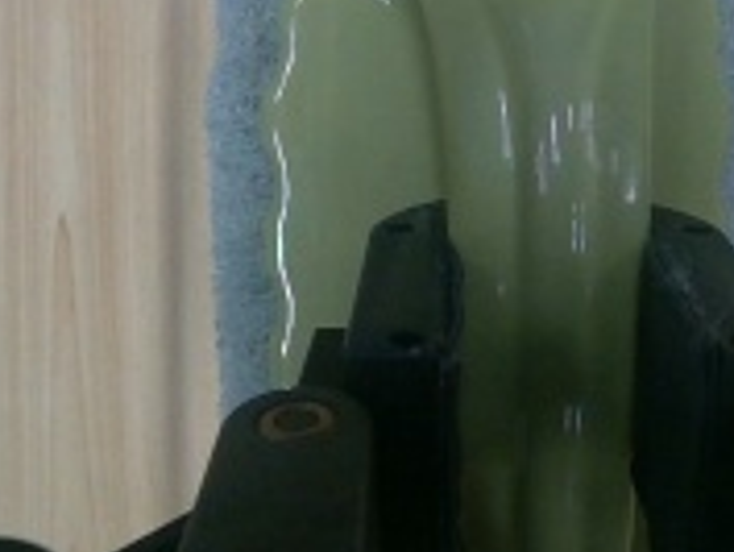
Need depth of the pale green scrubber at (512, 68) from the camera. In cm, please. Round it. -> 9 cm
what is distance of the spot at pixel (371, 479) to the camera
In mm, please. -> 68 mm
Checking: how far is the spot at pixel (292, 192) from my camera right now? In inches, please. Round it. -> 5 in
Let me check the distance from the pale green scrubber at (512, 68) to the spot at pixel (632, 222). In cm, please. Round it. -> 2 cm
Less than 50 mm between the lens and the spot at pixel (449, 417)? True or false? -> False
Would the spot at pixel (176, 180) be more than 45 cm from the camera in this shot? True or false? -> False
